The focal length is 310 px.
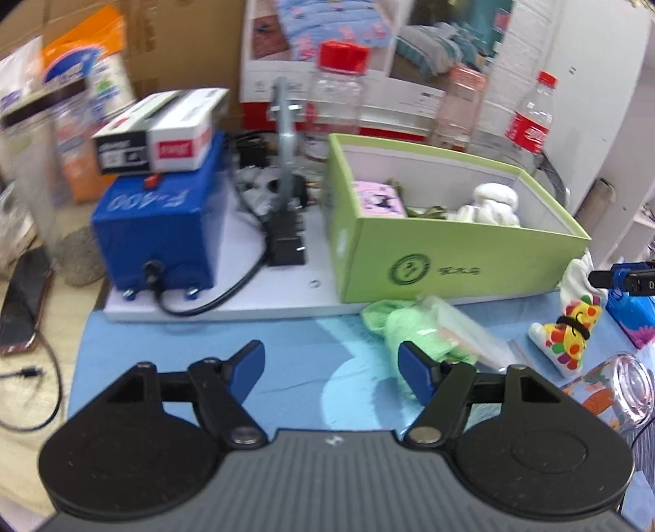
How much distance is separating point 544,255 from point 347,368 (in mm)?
216

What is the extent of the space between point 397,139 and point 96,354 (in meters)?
0.417

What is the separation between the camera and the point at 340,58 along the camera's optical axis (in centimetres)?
24.6

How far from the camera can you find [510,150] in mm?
369

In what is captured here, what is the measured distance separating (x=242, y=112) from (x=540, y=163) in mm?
457

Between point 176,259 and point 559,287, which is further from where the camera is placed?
point 559,287

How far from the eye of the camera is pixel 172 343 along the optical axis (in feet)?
0.689

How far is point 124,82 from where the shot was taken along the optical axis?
9.91 inches

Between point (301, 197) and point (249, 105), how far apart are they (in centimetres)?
18.4

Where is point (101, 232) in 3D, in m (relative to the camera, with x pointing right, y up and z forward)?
(-0.173, 0.030, 0.173)

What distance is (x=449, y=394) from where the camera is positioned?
7.8cm

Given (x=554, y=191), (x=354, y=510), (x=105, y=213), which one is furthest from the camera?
(x=554, y=191)

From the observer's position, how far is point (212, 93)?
26.5cm

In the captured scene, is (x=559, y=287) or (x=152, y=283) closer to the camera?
(x=152, y=283)

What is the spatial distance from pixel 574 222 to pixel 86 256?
1.680 feet

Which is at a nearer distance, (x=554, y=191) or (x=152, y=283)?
(x=152, y=283)

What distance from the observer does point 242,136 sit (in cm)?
40.6

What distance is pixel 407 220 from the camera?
0.196 metres

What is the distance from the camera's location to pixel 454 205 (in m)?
0.376

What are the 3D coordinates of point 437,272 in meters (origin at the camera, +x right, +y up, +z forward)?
(0.082, 0.000, 0.240)

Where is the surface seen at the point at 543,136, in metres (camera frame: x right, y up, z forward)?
(0.293, 0.194, 0.328)

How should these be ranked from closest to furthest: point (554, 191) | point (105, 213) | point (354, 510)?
point (354, 510) → point (105, 213) → point (554, 191)

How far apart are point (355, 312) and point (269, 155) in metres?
0.259
